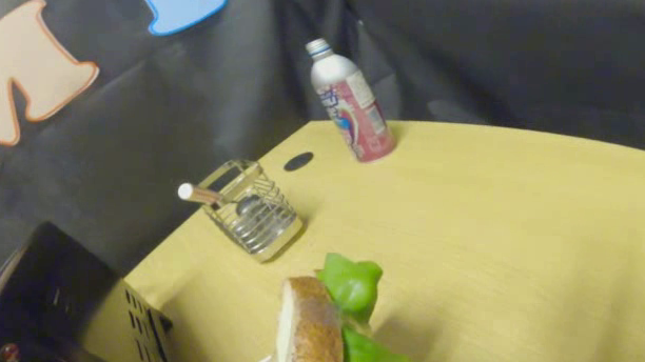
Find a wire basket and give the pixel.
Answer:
(254, 212)

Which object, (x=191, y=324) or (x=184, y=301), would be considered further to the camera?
(x=184, y=301)

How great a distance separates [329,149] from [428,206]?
0.876ft

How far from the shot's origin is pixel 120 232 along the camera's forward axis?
1.858 ft

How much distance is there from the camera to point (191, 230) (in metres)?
0.557

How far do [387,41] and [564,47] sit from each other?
43.3 cm

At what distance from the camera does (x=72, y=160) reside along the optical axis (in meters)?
0.498

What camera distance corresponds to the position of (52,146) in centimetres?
47.0

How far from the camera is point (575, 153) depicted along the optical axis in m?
0.288

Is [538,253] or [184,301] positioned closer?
[538,253]

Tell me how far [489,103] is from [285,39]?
483mm

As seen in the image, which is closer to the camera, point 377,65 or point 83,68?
point 83,68

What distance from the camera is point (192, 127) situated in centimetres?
62.7

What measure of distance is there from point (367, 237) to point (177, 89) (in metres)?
0.498

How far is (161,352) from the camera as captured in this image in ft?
0.865

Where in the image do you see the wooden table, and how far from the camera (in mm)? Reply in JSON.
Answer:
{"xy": [555, 286], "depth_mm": 182}

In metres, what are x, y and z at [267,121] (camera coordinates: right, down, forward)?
(-0.114, -0.147, 0.715)

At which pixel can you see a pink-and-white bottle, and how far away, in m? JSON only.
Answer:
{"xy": [350, 102], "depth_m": 0.398}

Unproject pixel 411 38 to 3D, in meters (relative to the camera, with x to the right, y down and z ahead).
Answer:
(0.204, -0.408, 0.753)

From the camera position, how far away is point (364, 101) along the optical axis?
1.317ft
